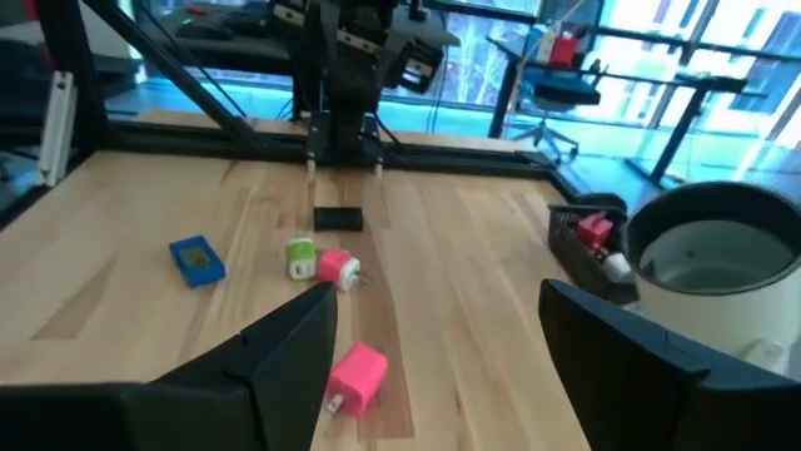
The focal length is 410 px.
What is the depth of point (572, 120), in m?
3.686
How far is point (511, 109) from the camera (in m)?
2.734
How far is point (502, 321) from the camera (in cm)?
41.6
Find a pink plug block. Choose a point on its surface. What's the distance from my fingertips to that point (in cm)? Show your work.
Where the fingertips would meet: pixel (447, 294), depth ≈ 10.9 cm
Pink plug block: pixel (359, 370), depth ≈ 30.3 cm
Forward = object depth − fingertip depth = 30.3 − 10.9 = 19.4 cm
Right of the fingertips ≈ -4.7 cm
Down from the fingertips ≈ 9.0 cm
Straight-line distance = √(forward² + right² + down²) = √(19.4² + (-4.7)² + 9.0²) = 21.9 cm
